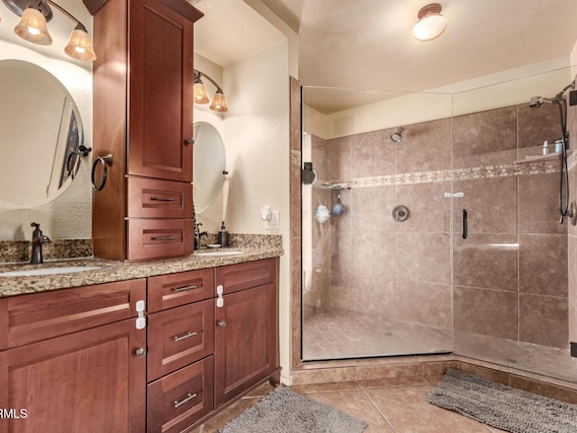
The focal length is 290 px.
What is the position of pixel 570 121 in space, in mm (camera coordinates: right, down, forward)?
(1988, -674, 2108)

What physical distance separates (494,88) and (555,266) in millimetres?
1561

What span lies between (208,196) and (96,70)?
106cm

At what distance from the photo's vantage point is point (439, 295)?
2842 millimetres

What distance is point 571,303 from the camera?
2135 millimetres

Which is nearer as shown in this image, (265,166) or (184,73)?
(184,73)

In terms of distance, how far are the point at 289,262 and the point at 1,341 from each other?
1485 mm

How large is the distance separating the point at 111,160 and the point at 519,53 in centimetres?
322

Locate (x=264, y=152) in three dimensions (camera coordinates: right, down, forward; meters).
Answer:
(-0.19, -0.48, 2.17)

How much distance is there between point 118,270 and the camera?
3.74 feet

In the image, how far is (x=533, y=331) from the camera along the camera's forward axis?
2.41 meters

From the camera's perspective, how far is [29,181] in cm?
141

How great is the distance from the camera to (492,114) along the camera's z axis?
104 inches

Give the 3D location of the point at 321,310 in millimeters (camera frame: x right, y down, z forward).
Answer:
(301, 860, 2650)

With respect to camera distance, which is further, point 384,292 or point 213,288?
point 384,292

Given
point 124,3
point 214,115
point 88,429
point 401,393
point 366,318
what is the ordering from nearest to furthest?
point 88,429 → point 124,3 → point 401,393 → point 214,115 → point 366,318

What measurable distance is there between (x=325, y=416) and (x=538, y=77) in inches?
113

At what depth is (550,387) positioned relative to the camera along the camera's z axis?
186cm

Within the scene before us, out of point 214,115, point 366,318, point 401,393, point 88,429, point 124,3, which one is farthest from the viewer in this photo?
point 366,318

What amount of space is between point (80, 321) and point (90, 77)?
135 centimetres

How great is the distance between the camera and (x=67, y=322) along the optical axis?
1.00m

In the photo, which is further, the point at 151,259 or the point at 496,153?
the point at 496,153

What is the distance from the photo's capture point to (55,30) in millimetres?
1477
